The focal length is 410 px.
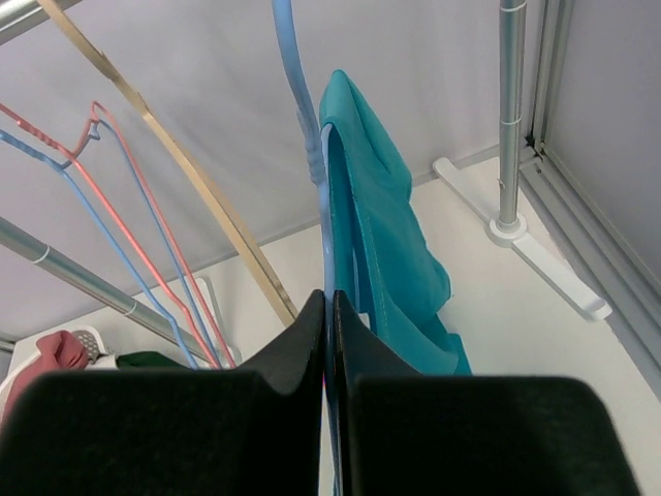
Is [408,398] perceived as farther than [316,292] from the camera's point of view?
No

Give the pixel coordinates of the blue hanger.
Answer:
(293, 62)

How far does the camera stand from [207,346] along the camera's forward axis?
64.4cm

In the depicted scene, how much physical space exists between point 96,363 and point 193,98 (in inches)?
17.73

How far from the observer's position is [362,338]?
10.1cm

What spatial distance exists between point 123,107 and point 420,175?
0.506m

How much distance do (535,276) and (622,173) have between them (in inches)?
7.46

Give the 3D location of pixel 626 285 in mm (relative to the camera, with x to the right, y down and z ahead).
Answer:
(425, 51, 582)

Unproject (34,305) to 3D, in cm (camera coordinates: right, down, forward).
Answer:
(-61.2, 11.1, 81.3)

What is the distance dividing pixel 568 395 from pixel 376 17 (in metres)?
0.573

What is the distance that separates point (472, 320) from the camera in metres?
0.605

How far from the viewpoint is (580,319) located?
55.9 cm

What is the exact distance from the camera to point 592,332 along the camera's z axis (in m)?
0.547

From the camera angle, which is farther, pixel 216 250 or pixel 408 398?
pixel 216 250

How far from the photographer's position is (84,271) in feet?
1.394

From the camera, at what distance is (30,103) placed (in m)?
0.495

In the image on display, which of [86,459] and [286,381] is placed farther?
[286,381]

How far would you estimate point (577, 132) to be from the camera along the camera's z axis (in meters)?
0.644
